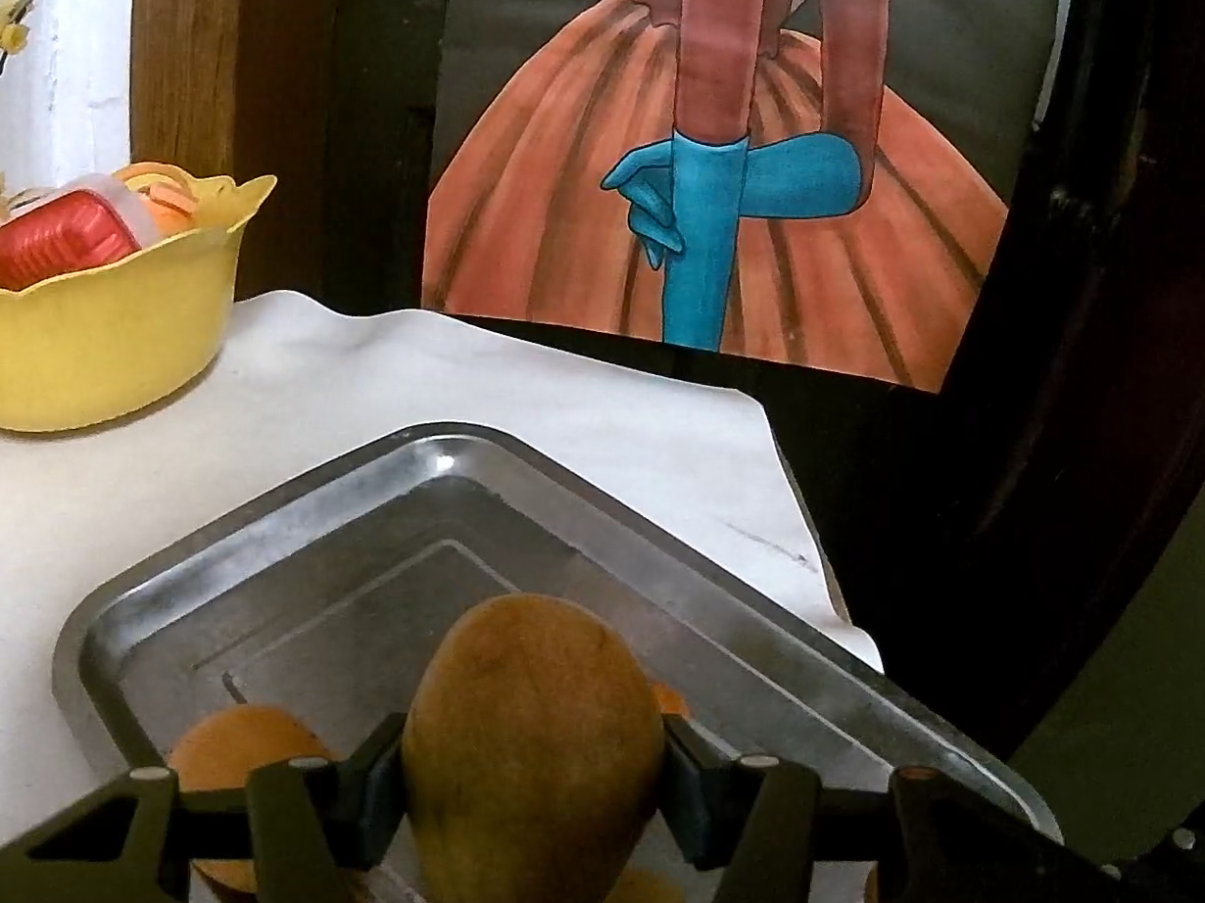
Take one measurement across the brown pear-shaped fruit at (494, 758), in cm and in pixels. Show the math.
True size ≈ 4.5 cm
Opposite edges: (403, 757), (661, 760)
Size in the image = √((661 − 403)² + (760 − 757)²) = 258 px
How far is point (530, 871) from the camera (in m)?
0.110
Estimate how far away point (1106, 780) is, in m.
0.635
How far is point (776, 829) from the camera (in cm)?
8.0
